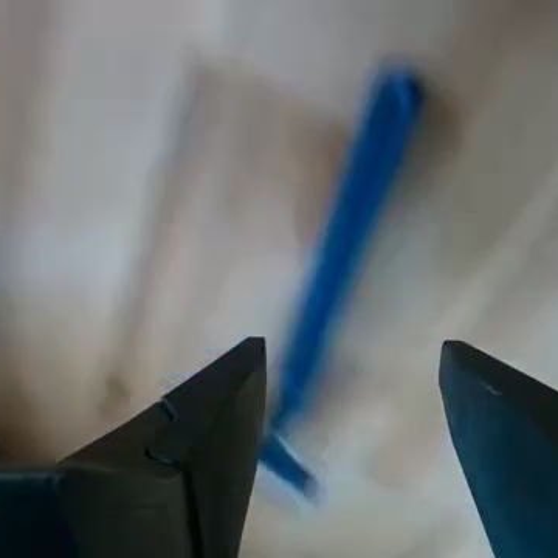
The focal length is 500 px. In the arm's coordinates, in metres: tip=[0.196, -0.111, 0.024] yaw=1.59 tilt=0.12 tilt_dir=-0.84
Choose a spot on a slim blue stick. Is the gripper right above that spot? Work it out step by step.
Slim blue stick: pixel (341, 279)
Going straight down, the gripper lands at: (354, 298)
Gap right in the picture ~ -0.004 m
Gap up in the picture ~ 0.006 m
Picture right, in the arm's axes = (cos(yaw), sin(yaw)) = (cos(1.59), sin(1.59)) = (-0.019, 1.000)
Picture up, in the arm's axes = (-sin(yaw), cos(yaw)) = (-1.000, -0.019)
Move = gap right * picture right + gap up * picture up = -0.004 * (-0.019, 1.000) + 0.006 * (-1.000, -0.019) = (-0.006, -0.004) m
Target = tip + move = (0.196, -0.111) + (-0.006, -0.004) = (0.190, -0.115) m
Length of the move = sqrt((-0.006)**2 + (-0.004)**2) = 0.007 m
Lined up (within 0.02 m)? 0.007 < 0.02, so yes
